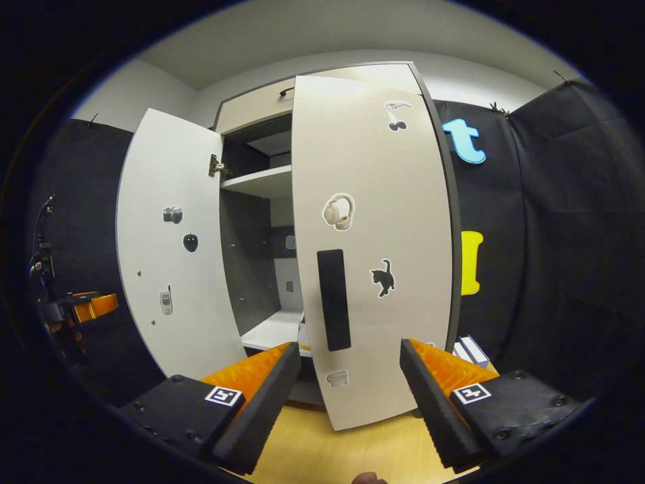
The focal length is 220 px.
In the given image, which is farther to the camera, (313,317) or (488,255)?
(488,255)

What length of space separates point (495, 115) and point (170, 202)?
149.5 centimetres

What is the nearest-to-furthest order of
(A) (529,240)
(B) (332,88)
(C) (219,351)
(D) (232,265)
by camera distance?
(B) (332,88)
(C) (219,351)
(D) (232,265)
(A) (529,240)

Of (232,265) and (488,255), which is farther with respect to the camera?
(488,255)

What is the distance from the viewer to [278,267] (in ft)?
2.438

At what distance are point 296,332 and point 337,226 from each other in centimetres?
39.3

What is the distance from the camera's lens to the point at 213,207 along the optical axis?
0.442 meters

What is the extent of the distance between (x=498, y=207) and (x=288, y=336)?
105.5cm

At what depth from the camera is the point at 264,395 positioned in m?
0.073

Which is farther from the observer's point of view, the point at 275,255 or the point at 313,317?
the point at 275,255

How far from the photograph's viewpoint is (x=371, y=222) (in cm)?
33.0

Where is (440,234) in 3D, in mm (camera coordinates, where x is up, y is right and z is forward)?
(16, 198, 325)

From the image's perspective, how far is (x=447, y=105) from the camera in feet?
2.578

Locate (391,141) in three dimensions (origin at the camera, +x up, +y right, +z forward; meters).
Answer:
(0.201, 0.115, 0.326)

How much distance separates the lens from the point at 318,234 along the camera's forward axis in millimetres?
331

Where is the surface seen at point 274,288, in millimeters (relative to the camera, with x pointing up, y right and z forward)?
(-181, -169, 718)

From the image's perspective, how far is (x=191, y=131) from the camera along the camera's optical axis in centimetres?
34.4

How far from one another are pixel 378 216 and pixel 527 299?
1.026 m

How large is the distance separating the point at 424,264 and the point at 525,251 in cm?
90.6

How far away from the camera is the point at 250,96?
421 mm

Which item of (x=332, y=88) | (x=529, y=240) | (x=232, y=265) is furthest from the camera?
(x=529, y=240)

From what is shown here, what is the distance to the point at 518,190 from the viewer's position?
71.0 centimetres

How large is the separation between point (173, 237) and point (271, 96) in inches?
16.66
